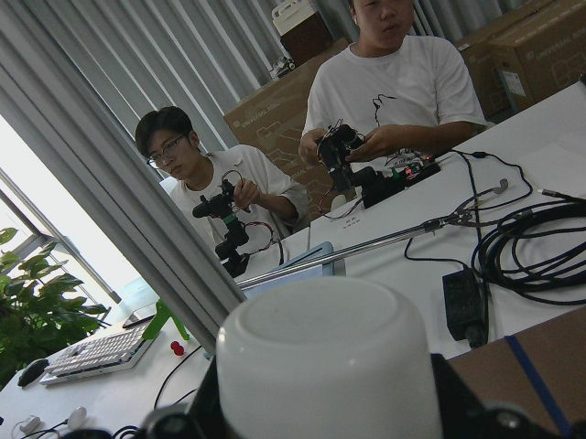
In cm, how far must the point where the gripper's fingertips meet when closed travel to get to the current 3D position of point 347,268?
71.8

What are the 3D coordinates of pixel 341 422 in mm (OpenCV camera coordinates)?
(11, 47, 97)

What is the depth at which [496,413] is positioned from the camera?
4.28 inches

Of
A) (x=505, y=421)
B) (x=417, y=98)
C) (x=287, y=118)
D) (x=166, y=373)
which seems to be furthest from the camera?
(x=287, y=118)

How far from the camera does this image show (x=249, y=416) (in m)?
0.104

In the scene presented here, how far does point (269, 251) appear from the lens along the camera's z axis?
114.3 cm

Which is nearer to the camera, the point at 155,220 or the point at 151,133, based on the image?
the point at 155,220

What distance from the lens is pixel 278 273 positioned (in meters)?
0.889

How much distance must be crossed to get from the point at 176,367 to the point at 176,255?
2.045 feet

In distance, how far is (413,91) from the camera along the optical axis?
1.304 meters

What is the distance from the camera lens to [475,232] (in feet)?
2.427

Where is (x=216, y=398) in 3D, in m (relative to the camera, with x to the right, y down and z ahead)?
(-0.023, 0.052, 0.123)

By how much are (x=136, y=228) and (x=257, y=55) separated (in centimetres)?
291.3

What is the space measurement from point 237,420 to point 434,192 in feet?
2.911

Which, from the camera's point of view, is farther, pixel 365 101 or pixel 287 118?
pixel 287 118

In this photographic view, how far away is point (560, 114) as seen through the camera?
89.3 cm

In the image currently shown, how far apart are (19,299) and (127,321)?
177.6 cm

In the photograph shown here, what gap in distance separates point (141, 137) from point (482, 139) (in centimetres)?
102.7

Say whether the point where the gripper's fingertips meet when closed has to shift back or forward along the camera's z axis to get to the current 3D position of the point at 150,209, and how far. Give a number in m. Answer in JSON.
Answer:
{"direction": "forward", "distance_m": 0.209}

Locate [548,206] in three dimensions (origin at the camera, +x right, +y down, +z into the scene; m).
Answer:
(0.404, -0.021, 0.676)

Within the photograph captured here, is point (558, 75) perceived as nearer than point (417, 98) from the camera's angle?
No

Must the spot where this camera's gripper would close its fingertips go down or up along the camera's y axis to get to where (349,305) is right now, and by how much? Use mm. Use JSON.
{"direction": "up", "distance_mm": 33}

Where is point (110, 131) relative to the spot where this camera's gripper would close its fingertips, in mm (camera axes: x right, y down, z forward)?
(-166, -132, 197)

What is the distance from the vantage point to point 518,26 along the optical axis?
2.478 metres

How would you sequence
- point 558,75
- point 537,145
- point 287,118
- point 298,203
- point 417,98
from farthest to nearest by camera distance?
point 287,118
point 558,75
point 298,203
point 417,98
point 537,145

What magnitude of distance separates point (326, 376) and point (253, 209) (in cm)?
133.3

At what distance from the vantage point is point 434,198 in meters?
0.907
